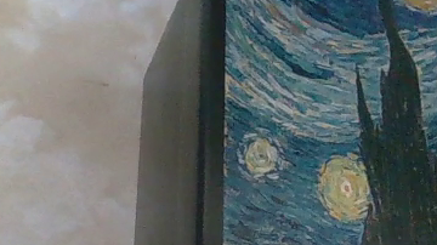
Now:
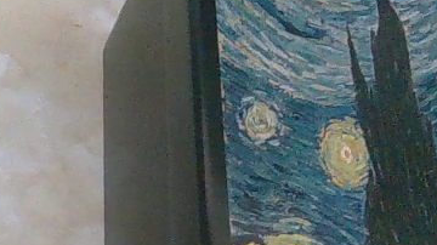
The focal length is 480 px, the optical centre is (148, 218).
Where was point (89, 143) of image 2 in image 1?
[120, 198]
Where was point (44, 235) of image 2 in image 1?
out of view
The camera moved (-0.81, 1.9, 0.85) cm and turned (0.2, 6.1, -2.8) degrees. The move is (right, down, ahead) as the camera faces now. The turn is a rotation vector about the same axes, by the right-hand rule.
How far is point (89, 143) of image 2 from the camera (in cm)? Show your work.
In image 1: (120, 198)
Lens distortion: small
Corrected for the turn = (120, 198) rotated by (-0.2, -6.1, 2.8) degrees = (69, 197)
Parallax in y = 197 - 143 = 54 px
Pixels from centre = 197 - 218 = -21 px
Depth = (focal length * move down - pixels from centre * move ahead) / parallax = (480 * 1.9 - (-21) * 0.85) / 54 = (912 - (-17.85)) / 54 = 929.85 / 54 = 17.2 cm
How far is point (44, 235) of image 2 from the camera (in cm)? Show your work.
In image 1: out of view, so can't triangulate
Depth: about 16.3 cm
